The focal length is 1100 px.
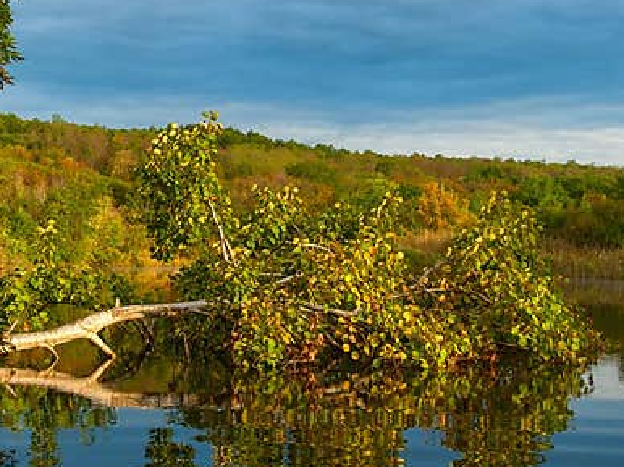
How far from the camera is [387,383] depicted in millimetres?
20481

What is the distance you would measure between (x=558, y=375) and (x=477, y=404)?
4987 millimetres

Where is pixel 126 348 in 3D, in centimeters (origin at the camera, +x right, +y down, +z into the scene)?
(-471, 292, 2757)

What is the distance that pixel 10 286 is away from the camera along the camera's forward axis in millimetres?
20888

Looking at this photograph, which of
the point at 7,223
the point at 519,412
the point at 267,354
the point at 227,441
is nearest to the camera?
the point at 227,441

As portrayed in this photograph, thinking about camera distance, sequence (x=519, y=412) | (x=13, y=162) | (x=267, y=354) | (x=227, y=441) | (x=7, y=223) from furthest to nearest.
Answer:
(x=13, y=162), (x=7, y=223), (x=267, y=354), (x=519, y=412), (x=227, y=441)

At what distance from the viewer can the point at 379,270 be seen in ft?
71.9

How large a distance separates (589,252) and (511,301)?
43593 millimetres

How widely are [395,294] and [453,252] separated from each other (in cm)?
214

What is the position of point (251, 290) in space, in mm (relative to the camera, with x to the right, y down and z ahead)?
(-1176, 1091, 21054)

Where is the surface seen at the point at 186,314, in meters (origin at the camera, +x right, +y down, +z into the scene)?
(-2.83, 1.82, 24.55)

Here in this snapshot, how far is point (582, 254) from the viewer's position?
64.2 m

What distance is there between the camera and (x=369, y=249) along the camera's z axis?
21.1m

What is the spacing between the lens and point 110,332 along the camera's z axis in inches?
1251

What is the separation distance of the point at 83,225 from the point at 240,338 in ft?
103

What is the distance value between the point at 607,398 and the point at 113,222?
42739 millimetres

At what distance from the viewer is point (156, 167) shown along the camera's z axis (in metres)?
23.8

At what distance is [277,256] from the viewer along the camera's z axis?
23183 millimetres

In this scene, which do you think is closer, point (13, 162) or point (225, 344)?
point (225, 344)

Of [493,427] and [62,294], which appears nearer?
[493,427]

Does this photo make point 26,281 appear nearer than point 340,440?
No

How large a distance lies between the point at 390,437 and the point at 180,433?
2.81m

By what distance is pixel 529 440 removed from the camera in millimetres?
14387
